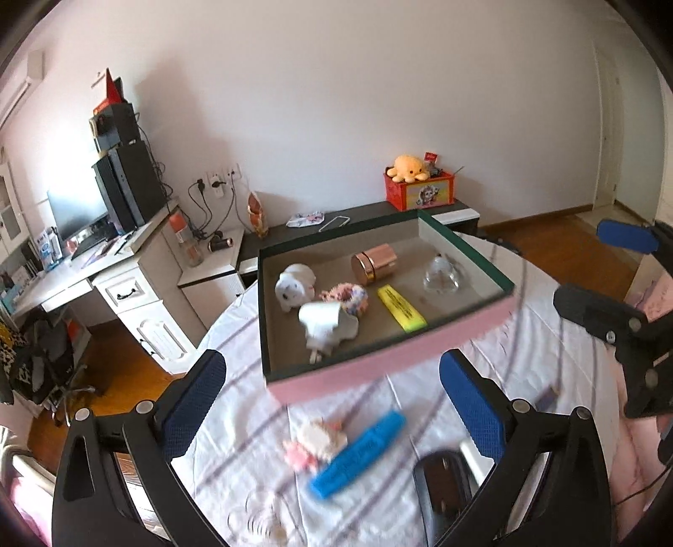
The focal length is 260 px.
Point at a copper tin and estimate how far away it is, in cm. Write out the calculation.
Pixel: (374, 262)
Edges: (369, 249), (381, 279)
Size in the image = √((381 − 369)² + (279 − 249)²) = 32 px
Physical size ≈ 4.4 cm
Depth = focal length × physical size ÷ size in the image = 260 × 4.4 ÷ 32 = 35.8 cm
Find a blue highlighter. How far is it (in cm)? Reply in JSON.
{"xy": [358, 449], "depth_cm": 18.2}
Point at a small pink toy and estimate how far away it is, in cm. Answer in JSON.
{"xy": [316, 442], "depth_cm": 18.4}
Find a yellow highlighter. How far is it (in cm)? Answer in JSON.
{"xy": [401, 309], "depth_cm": 29.6}
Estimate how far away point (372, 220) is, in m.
0.409
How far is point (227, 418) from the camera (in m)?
0.228
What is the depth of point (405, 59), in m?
0.940
